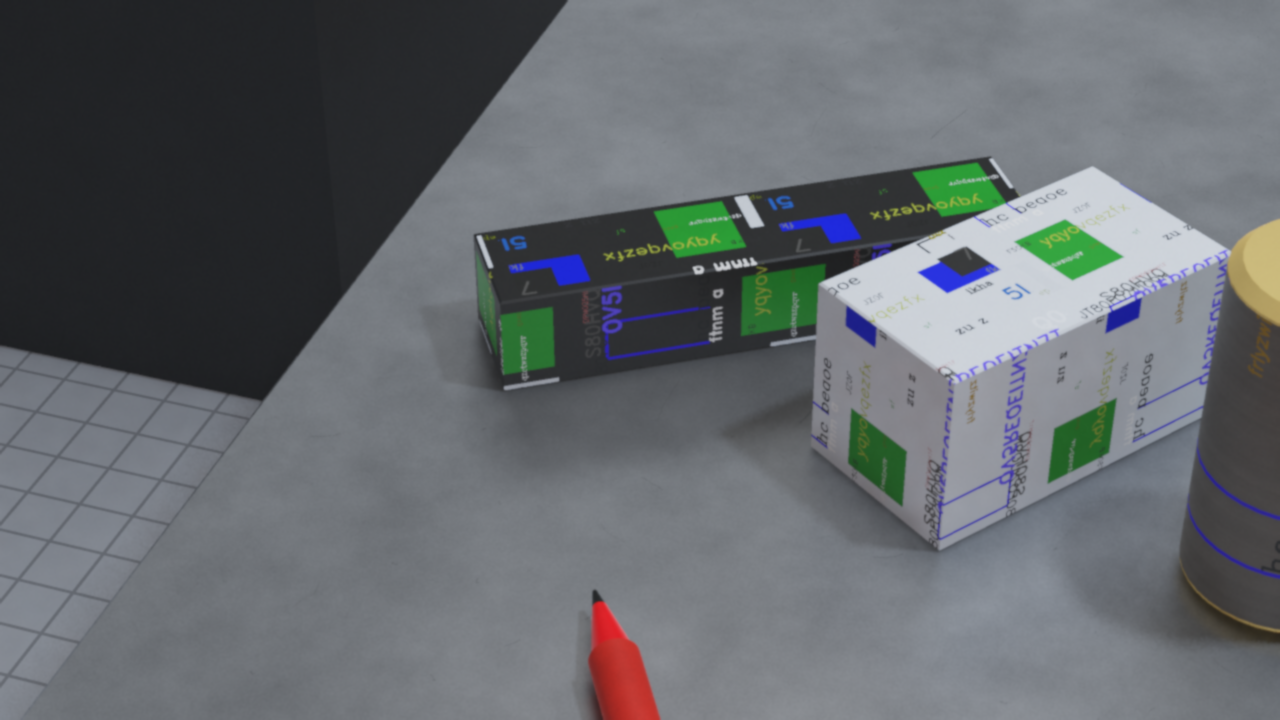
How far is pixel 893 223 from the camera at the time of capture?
34.81 inches

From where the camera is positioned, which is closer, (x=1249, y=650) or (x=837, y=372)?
(x=1249, y=650)

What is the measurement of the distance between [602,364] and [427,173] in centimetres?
111.3

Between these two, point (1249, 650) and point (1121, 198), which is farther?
point (1121, 198)

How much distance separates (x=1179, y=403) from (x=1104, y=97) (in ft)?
0.763

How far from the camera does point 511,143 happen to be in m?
1.006

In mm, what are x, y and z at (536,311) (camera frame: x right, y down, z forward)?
(-37, -17, 851)

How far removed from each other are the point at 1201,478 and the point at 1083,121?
0.295 m

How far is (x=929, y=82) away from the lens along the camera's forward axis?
1044 mm

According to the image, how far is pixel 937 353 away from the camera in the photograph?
76.7 centimetres

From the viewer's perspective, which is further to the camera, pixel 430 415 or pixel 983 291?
pixel 430 415

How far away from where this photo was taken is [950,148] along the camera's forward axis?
39.39 inches

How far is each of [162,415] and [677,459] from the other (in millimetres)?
1157

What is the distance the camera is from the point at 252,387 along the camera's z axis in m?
1.928

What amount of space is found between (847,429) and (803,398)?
0.163 ft

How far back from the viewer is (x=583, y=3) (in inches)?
43.46

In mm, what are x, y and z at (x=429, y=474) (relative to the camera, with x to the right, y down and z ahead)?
(-73, 40, 831)

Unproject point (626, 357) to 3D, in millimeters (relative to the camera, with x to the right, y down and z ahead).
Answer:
(-5, -1, 874)

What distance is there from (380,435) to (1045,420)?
232mm

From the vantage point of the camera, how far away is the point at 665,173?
986 millimetres

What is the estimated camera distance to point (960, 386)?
2.485ft
